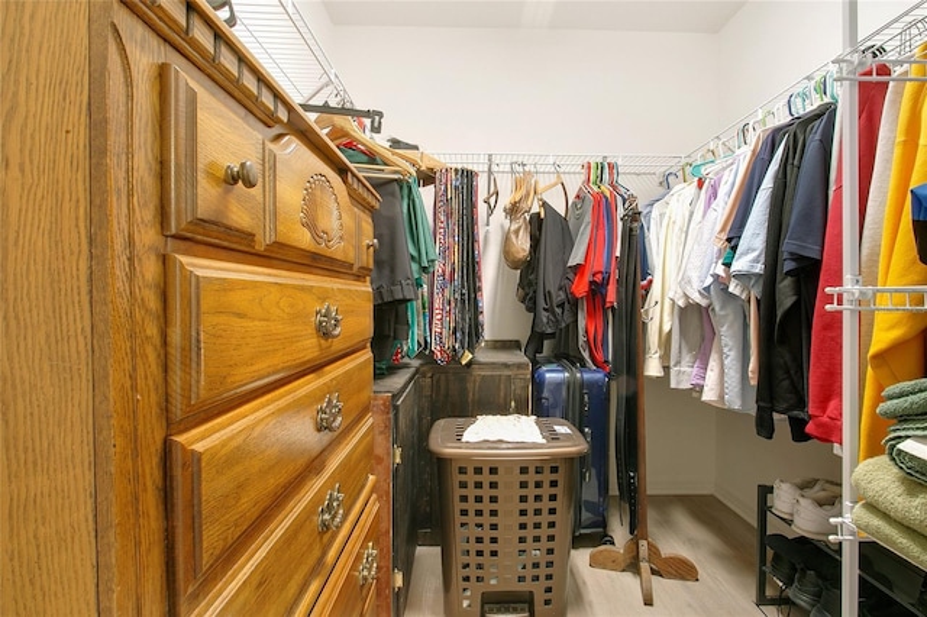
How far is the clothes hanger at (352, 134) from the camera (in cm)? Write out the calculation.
Opposite edges: (321, 114), (403, 176)
Physical size ≈ 28.8 cm
Size in the image = √((403 - 321)² + (176 - 114)²) = 103 px
Focal length ≈ 430 px
Depth = focal length · physical size / size in the image = 430 · 28.8 / 103 = 120.2 cm
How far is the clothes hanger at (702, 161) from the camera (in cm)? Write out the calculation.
Opposite edges: (714, 149), (689, 176)
Physical size ≈ 15.8 cm
Size in the image = √((714 - 689)² + (176 - 149)²) = 37 px
Depth = focal length · physical size / size in the image = 430 · 15.8 / 37 = 183.6 cm
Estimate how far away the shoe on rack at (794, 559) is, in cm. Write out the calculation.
Opposite edges: (787, 536), (787, 586)
Physical size ≈ 16.5 cm
Size in the image = 586 - 536 = 50 px
Depth = focal length · physical size / size in the image = 430 · 16.5 / 50 = 141.9 cm
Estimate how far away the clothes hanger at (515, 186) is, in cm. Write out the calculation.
Opposite edges: (514, 161), (508, 213)
Physical size ≈ 25.9 cm
Size in the image = √((514 - 508)² + (213 - 161)²) = 52 px
Depth = focal length · physical size / size in the image = 430 · 25.9 / 52 = 214.2 cm
